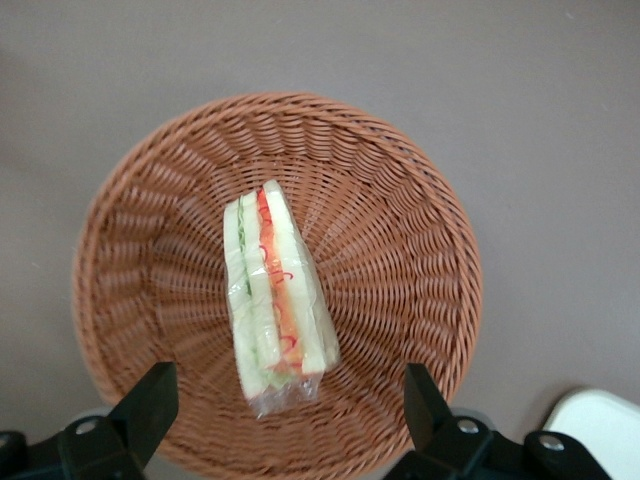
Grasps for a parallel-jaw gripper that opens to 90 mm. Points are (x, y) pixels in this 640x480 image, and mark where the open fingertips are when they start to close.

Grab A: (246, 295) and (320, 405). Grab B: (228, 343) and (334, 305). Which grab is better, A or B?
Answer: B

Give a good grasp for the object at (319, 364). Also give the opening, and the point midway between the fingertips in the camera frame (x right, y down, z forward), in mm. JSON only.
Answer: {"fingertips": [[214, 322], [335, 293]], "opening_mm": 75, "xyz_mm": [-29, 38, 233]}

